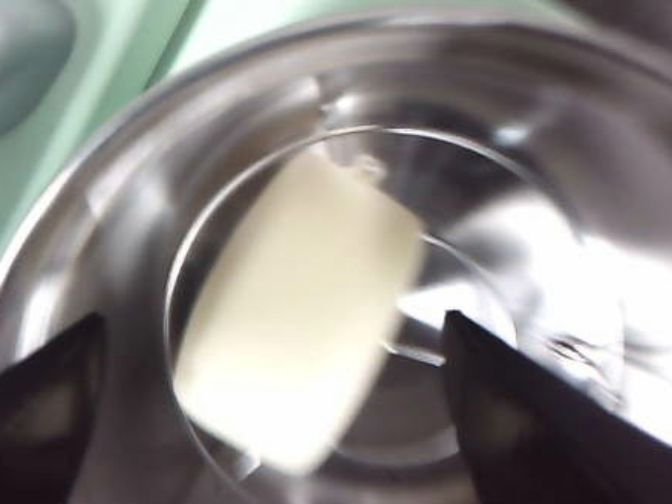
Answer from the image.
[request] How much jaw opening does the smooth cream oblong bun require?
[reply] A grasp on the smooth cream oblong bun requires a jaw opening of about 37 mm.
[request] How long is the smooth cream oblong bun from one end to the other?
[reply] Measured along its longest side, the smooth cream oblong bun is about 61 mm.
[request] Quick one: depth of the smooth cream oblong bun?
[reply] Seen from the camera, the smooth cream oblong bun lies at a depth of 130 mm.
